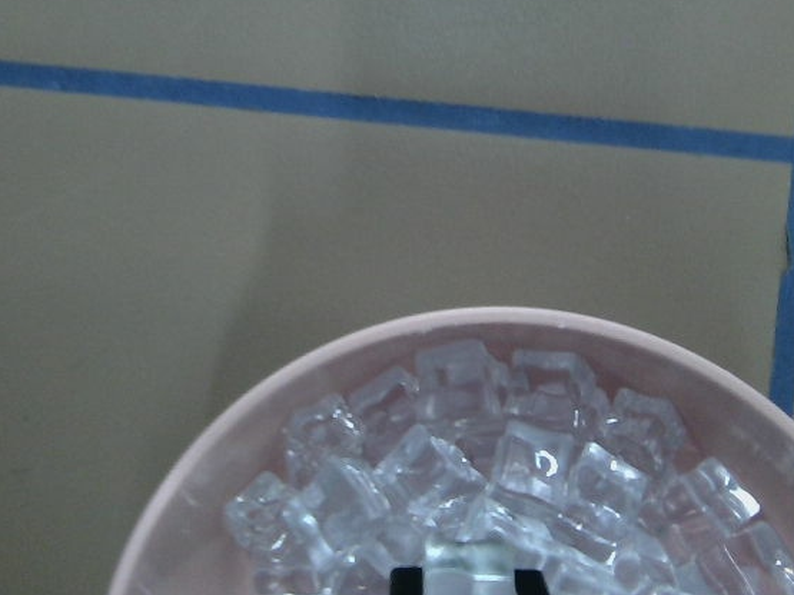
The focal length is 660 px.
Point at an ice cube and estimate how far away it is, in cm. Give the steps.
Location: (321, 431)
Edges: (287, 453), (356, 419)
Size in the image = √((356 − 287)² + (453 − 419)²) = 77 px
Physical size ≈ 2.4 cm
Distance from the camera = focal length × physical size / size in the image = 660 × 2.4 / 77 = 20.6 cm
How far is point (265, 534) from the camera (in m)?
0.202
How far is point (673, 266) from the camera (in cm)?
25.2
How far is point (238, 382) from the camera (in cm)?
25.9
